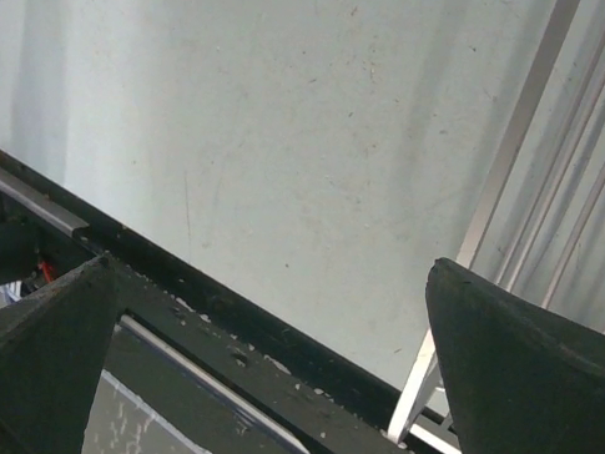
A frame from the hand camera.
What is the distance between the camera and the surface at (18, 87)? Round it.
about 52 cm
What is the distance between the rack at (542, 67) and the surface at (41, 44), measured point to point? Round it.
about 44 cm
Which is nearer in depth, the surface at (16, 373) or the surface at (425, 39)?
the surface at (16, 373)
